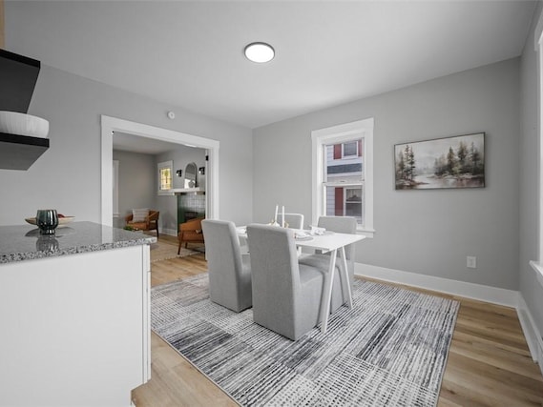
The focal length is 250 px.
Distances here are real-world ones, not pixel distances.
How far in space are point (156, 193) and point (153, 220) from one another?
1506 mm

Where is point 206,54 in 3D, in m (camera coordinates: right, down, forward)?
(-0.62, -1.42, 2.42)

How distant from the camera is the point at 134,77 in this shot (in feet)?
9.35

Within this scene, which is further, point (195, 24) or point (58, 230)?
point (195, 24)

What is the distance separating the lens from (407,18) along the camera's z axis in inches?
75.1

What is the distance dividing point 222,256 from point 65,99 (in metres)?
2.40

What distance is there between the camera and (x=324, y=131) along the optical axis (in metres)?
3.80

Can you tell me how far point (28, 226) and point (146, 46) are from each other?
5.74 feet

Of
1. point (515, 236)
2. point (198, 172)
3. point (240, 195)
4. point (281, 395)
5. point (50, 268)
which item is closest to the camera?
point (50, 268)

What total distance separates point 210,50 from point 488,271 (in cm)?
351

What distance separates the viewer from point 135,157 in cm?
755

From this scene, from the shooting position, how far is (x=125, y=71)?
8.90 ft

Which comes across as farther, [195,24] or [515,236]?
[515,236]

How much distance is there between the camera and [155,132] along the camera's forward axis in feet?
11.3

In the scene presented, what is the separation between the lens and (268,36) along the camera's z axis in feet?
7.00

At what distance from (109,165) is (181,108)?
1.34 m

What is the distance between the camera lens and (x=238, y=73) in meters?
2.77

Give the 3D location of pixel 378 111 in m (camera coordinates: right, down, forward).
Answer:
(1.40, -1.21, 3.29)

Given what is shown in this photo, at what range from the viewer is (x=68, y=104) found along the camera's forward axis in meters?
2.75

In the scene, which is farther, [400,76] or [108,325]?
[400,76]

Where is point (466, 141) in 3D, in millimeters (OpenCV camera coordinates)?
(2057, -656, 2652)

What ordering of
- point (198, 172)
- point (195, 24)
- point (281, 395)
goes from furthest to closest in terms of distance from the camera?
1. point (198, 172)
2. point (195, 24)
3. point (281, 395)

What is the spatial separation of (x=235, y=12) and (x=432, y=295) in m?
3.29
